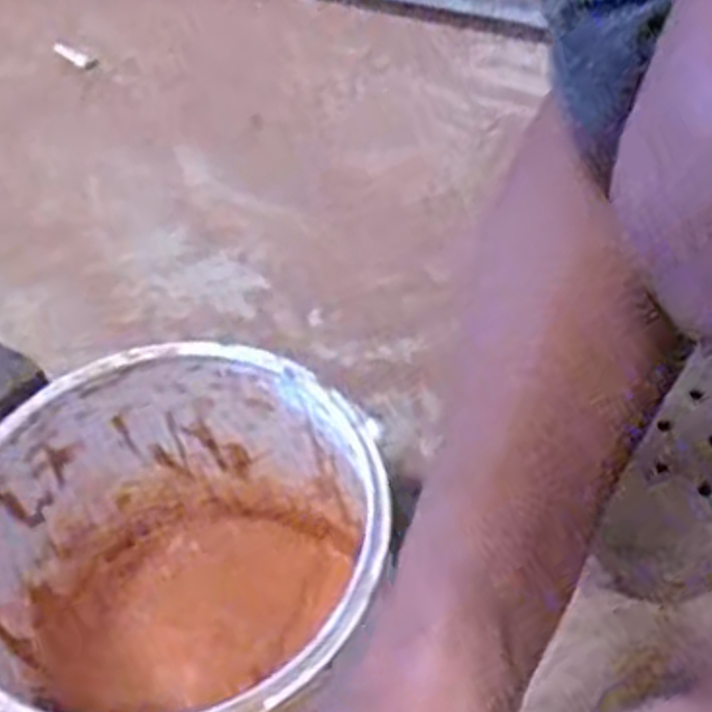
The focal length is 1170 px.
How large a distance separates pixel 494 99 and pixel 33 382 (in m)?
0.461

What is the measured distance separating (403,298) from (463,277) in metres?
0.043

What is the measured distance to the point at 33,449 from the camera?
0.527 meters

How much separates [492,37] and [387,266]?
0.766 ft

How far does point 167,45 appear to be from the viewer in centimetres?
92.9

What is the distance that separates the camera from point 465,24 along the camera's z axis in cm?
91.7

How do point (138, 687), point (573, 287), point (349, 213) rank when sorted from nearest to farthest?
point (138, 687) → point (573, 287) → point (349, 213)

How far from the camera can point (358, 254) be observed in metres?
0.794

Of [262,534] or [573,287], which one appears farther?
[573,287]

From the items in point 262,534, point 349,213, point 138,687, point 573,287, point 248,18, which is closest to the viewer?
point 138,687

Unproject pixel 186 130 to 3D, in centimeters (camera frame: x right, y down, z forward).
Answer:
(-12.4, -16.6, 88.4)

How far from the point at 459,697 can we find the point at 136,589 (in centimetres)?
36.6

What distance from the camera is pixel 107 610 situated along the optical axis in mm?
597

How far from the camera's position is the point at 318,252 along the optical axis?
800mm

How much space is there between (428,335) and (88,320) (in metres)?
0.226

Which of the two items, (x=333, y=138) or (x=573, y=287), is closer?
(x=573, y=287)

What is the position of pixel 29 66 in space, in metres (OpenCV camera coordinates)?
(-0.268, -0.239, 1.005)

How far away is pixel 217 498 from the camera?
24.73 inches

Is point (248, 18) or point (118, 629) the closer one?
point (118, 629)

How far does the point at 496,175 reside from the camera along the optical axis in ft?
2.653

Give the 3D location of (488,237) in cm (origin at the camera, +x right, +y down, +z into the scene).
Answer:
(8.9, -8.0, 78.2)

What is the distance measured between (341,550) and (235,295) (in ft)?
0.713

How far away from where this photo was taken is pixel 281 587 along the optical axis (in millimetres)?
618
